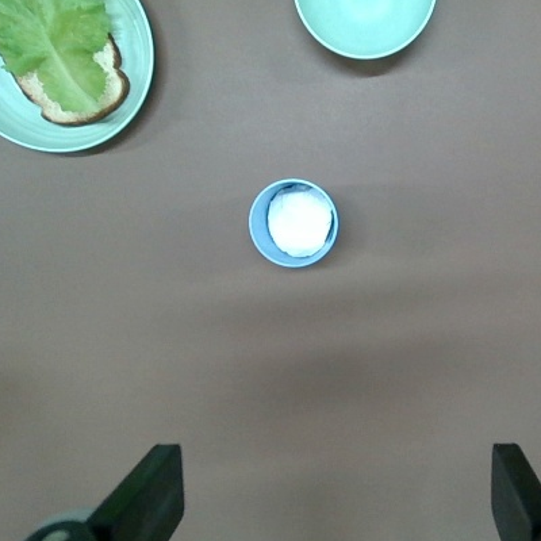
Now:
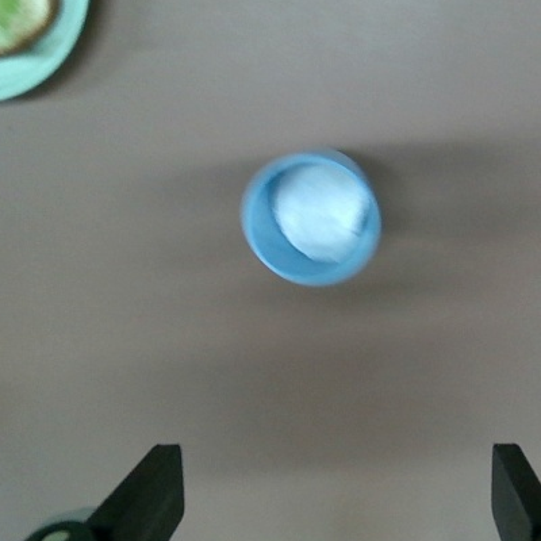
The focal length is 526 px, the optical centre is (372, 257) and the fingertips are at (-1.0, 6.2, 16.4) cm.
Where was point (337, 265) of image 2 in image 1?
[308, 258]
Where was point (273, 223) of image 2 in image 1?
[266, 231]
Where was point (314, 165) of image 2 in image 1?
[295, 191]
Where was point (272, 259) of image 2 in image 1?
[264, 251]
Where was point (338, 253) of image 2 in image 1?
[311, 253]
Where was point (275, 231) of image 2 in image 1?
[267, 236]
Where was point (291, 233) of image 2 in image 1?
[278, 237]
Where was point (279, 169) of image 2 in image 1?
[272, 192]
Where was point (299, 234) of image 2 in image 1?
[283, 240]
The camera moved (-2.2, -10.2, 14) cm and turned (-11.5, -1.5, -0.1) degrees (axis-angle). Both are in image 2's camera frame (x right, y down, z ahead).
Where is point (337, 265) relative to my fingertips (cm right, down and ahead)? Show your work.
Match in image 1: (308, 258)
Lens distortion: small
Without the rotation = (308, 258) rotated by (11.5, 1.5, 0.1) degrees = (321, 151)
Shift in y = 151 - 265 = -114 px
Pixels from centre = 151 - 257 = -106 px
Depth = (focal length · move down - pixels from centre · move ahead) / shift = (526 · (-10.2) - (-106) · 14) / (-114) = (-5365.2 - (-1484)) / (-114) = -3881.2 / (-114) = 34.0 cm
Right of the camera = (x - centre x) · depth / focal length = (337 - 372) · 34.0 / 526 = -2.3 cm
Down from the camera = (y - centre y) · depth / focal length = (265 - 257) · 34.0 / 526 = 0.5 cm
Offset = (right, down, depth) - fingertips = (-2.3, 0.5, 34.0) - (-1.0, 6.2, 16.4) = (-1.3, -5.7, 17.6) cm
Is that point where the fingertips would close? no
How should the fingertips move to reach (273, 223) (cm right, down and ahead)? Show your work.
Match in image 1: (266, 231)
Lens distortion: small
Without the rotation = (266, 231) rotated by (11.5, 1.5, 0.1) degrees = (277, 123)
Shift in y = 123 - 223 = -100 px
Pixels from centre = 123 - 257 = -134 px
Depth = (focal length · move down - pixels from centre · move ahead) / shift = (526 · (-10.2) - (-134) · 14) / (-100) = (-5365.2 - (-1876)) / (-100) = -3489.2 / (-100) = 34.9 cm
Right of the camera = (x - centre x) · depth / focal length = (273 - 372) · 34.9 / 526 = -6.6 cm
Down from the camera = (y - centre y) · depth / focal length = (223 - 257) · 34.9 / 526 = -2.3 cm
Offset = (right, down, depth) - fingertips = (-6.6, -2.3, 34.9) - (-1.0, 6.2, 16.4) = (-5.6, -8.5, 18.5) cm
Is that point where the fingertips would close? no
